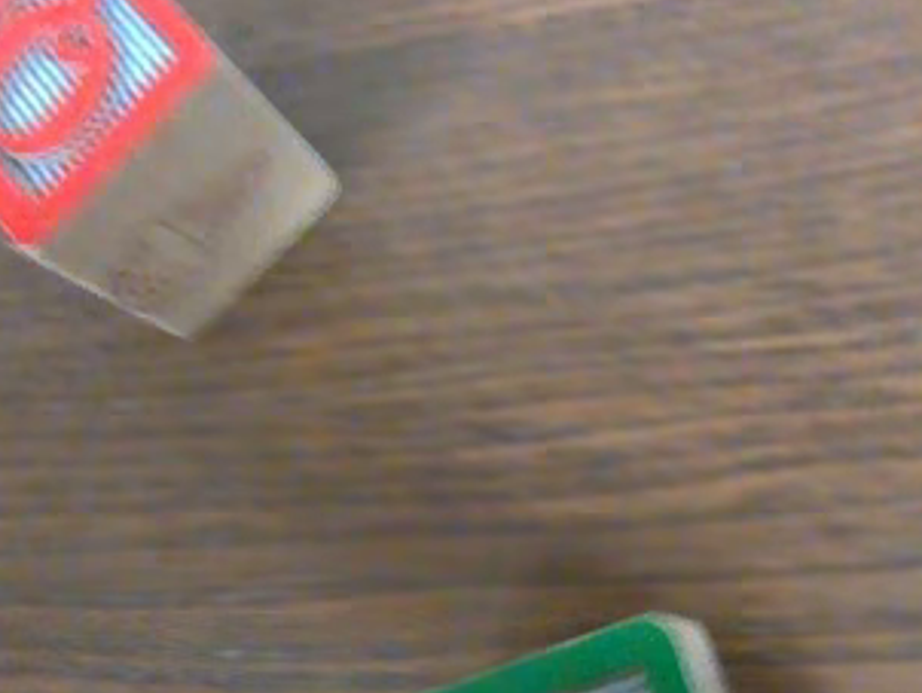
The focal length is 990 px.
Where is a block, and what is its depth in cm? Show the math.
Location: (141, 175)
Endpoints: (9, 239), (212, 44)
Size in pixels = √((212 - 9)² + (239 - 44)²) = 281 px
Actual size ≈ 3.1 cm
Depth = focal length × actual size / size in pixels = 990 × 3.1 / 281 = 10.9 cm
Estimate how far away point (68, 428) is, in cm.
14.0
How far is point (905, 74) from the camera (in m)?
0.12
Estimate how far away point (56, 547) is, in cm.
13.7
